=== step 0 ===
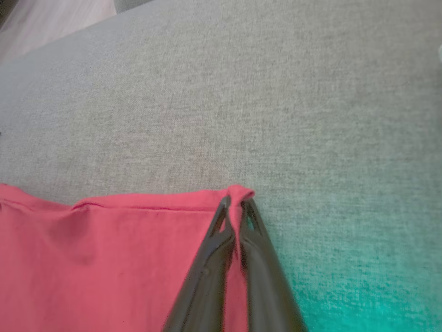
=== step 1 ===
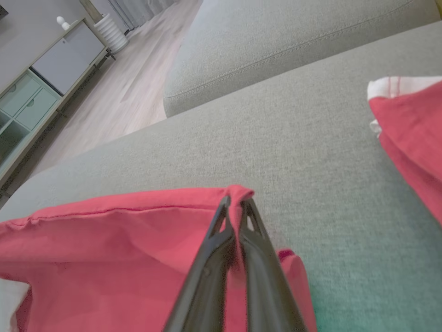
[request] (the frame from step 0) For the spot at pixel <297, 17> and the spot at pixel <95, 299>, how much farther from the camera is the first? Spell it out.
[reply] Thirty-five millimetres.
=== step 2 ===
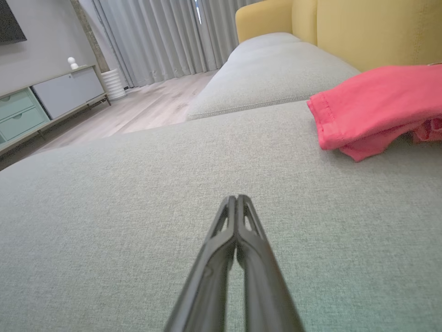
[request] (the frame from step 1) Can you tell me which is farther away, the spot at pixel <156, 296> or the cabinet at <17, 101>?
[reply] The cabinet at <17, 101>.
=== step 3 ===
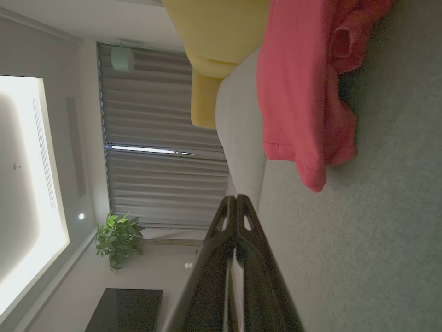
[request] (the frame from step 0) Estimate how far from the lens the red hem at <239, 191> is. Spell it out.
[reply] Ninety-eight millimetres.
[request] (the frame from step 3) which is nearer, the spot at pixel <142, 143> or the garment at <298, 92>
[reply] The garment at <298, 92>.
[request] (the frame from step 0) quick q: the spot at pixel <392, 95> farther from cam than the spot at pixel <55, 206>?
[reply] No.
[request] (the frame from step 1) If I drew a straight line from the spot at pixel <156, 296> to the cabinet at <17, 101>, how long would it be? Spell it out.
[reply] Two thousand three hundred forty-five millimetres.
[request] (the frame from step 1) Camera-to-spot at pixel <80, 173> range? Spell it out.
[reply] Three hundred eighty-eight millimetres.
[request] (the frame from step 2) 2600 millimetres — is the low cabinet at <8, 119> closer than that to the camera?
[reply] Yes.
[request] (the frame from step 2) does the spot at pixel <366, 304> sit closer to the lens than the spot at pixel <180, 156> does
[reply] Yes.
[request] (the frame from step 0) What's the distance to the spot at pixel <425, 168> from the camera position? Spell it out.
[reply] Eighty-three millimetres.
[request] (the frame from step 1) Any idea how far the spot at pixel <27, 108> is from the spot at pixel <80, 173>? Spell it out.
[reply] Two thousand forty-six millimetres.
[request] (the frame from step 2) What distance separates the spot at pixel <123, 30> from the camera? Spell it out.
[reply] Three thousand five hundred ninety-nine millimetres.
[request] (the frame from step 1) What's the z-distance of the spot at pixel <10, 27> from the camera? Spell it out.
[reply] Two thousand one hundred ninety-three millimetres.
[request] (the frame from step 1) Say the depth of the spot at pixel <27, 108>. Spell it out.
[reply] One thousand eight hundred eighty-seven millimetres.
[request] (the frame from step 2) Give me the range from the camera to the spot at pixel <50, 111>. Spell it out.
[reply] Two thousand one hundred ninety-seven millimetres.
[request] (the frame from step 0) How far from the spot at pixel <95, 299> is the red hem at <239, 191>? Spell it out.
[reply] Eighty-seven millimetres.
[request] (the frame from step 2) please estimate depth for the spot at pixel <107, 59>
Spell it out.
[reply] Three thousand four hundred twenty-nine millimetres.
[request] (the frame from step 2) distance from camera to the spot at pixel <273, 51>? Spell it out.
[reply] One thousand one hundred forty-nine millimetres.
